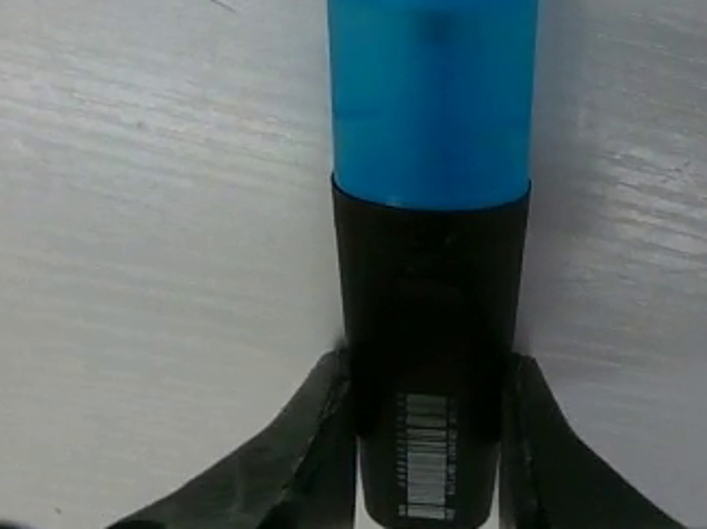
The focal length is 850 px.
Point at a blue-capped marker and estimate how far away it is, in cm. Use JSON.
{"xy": [430, 5], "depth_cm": 9.8}
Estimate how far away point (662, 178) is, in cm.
12.6
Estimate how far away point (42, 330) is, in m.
0.143
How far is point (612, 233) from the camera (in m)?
0.131
